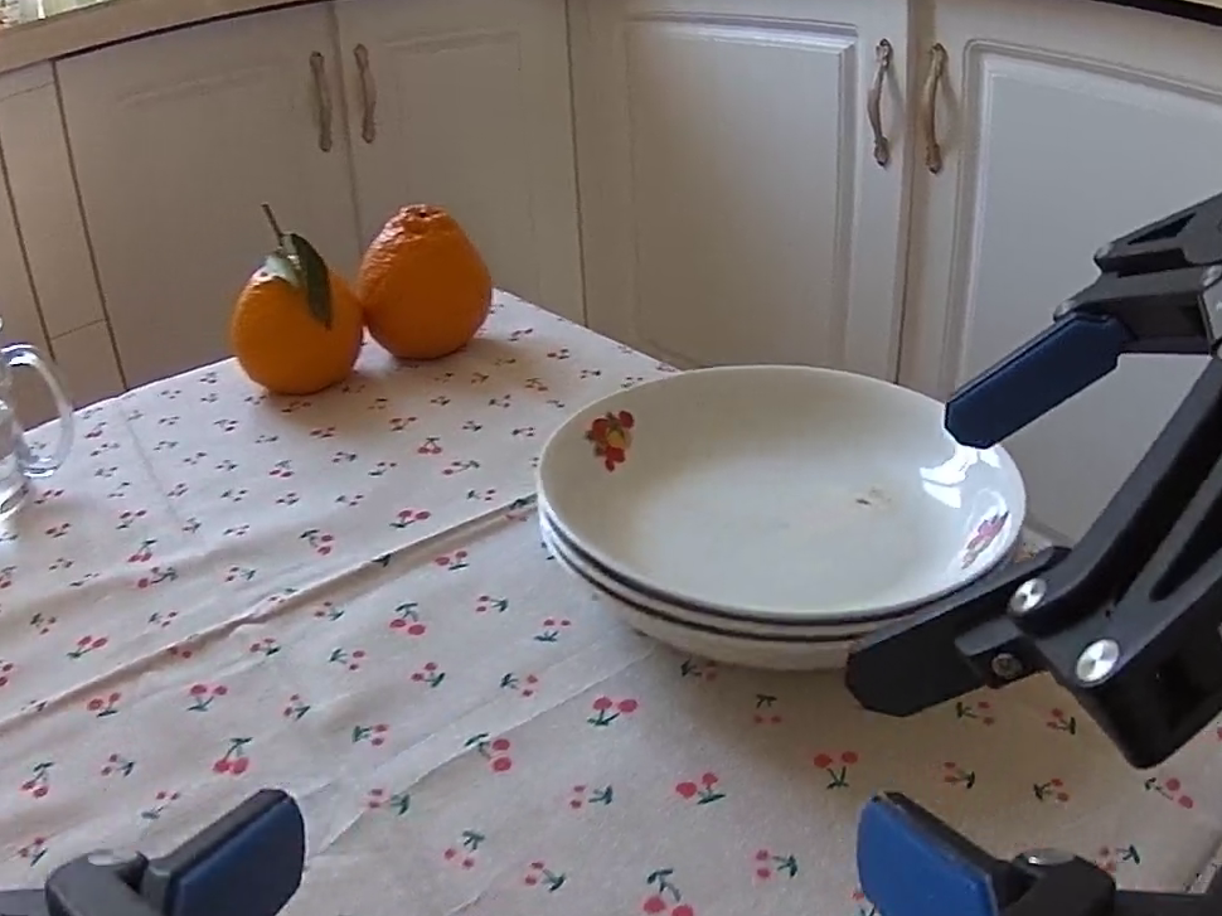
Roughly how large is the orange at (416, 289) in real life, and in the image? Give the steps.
Physical size ≈ 8.0 cm
Edges: (368, 330), (472, 243)
Size in pixels = √((472 - 368)² + (330 - 243)²) = 136 px
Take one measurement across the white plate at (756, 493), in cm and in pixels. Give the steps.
Physical size ≈ 17.7 cm
Edges: (542, 495), (1024, 495)
Size in pixels = 1024 - 542 = 482 px
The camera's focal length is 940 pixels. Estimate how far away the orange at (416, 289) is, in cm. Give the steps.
Depth = focal length × physical size / size in pixels = 940 × 8.0 / 136 = 55.3 cm
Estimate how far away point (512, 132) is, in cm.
129.8
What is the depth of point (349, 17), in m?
1.065
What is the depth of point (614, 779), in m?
0.278
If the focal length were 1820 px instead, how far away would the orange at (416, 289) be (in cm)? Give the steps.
Depth = focal length × physical size / size in pixels = 1820 × 8.0 / 136 = 107.1 cm
